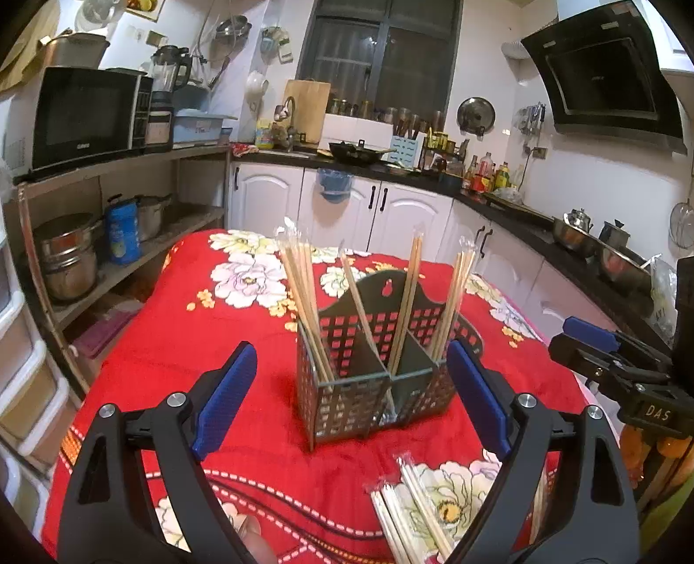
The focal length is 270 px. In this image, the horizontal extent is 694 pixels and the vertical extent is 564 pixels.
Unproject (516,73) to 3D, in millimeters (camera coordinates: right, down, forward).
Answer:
(1336, -1631, 1329)

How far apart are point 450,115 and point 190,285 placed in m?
1.970

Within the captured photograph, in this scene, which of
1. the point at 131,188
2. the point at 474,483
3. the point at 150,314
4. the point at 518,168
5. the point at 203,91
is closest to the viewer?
the point at 474,483

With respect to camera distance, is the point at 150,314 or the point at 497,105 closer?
the point at 150,314

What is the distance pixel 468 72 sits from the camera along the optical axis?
1.414 metres

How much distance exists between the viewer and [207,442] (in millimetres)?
61

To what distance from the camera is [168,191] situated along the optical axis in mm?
1274

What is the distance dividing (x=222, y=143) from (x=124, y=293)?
3.126 ft

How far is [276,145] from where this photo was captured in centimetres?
160.7

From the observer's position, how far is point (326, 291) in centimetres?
48.2

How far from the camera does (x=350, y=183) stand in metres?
1.321

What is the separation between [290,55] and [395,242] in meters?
1.567

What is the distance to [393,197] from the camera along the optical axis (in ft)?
4.497

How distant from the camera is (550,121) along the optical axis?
3.633 feet

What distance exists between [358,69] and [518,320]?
204.6 cm

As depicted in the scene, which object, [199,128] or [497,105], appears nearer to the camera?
[199,128]

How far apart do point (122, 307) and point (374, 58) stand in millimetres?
2182

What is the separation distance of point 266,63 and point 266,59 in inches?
1.03

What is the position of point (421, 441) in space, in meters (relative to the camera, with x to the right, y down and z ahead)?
(0.081, 0.177, 0.255)

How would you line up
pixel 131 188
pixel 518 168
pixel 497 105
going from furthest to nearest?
pixel 497 105, pixel 518 168, pixel 131 188

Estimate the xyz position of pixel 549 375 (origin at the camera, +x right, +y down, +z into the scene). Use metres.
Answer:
(0.351, 0.165, 0.353)

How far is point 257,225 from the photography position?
147.7 cm
